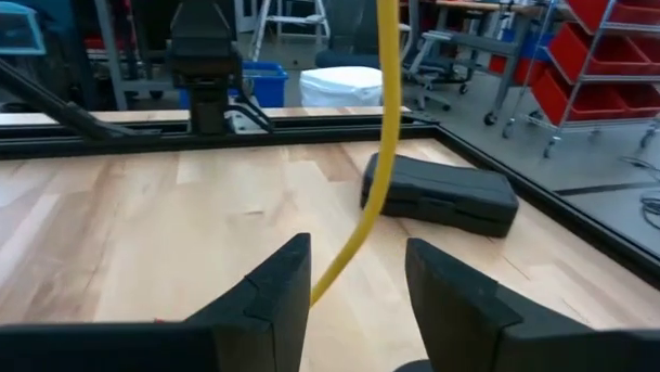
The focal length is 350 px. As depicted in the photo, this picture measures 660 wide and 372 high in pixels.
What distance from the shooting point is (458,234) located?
355mm

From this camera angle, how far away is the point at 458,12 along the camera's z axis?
352.2cm

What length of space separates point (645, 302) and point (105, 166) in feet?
1.856

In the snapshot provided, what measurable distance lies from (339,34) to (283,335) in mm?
3018

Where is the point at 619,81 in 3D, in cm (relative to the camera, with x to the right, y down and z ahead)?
(220.7, -79.2, 266.5)

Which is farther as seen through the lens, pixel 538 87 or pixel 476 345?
pixel 538 87

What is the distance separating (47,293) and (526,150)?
9.966 feet

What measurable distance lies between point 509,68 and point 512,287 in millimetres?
3205

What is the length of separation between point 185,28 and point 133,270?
28.4 centimetres

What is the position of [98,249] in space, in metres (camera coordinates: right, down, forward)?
(-0.197, 0.054, 0.293)

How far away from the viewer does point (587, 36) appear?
2.419 metres

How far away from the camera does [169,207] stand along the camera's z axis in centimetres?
35.7

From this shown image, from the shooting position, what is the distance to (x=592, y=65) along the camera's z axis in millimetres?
2363

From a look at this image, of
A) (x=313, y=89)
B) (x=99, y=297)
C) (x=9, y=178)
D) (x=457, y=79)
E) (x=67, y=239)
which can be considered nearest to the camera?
(x=99, y=297)

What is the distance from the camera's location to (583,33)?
2.436 m

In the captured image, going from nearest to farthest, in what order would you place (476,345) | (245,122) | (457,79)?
1. (476,345)
2. (245,122)
3. (457,79)

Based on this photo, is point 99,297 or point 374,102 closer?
point 99,297

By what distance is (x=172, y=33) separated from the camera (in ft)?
1.331

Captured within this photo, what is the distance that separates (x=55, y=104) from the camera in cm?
40.8

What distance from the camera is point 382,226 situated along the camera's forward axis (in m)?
0.358

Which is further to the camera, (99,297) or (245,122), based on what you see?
(245,122)

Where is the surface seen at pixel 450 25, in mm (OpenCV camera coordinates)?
(1235, -1645, 3600)

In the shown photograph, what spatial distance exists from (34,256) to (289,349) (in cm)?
31.1
